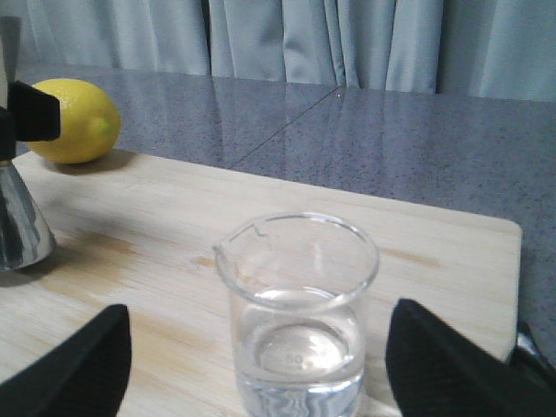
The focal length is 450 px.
Query: Is the lemon at <89, 115> on the gripper's right or left side? Reply in plain English.
Result: From the hand's current position, the lemon at <89, 115> is to the left.
Query: Is the cup at <297, 271> on the gripper's right or left side? Reply in plain English.
Result: From the hand's current position, the cup at <297, 271> is to the right.
Query: Report the distance the cup at <297, 271> lies ahead of the fingertips along the gripper's heading. Reply in plain English.
Result: In the gripper's forward direction, the gap from the tips to the cup at <297, 271> measures 1.5 inches.
Query: Tell me the along-axis distance from the gripper's tips to the lemon at <89, 115>. Reply in plain English.
Result: Moving straight along its axis, the tool tip reaches the level of the lemon at <89, 115> after 9.0 inches.
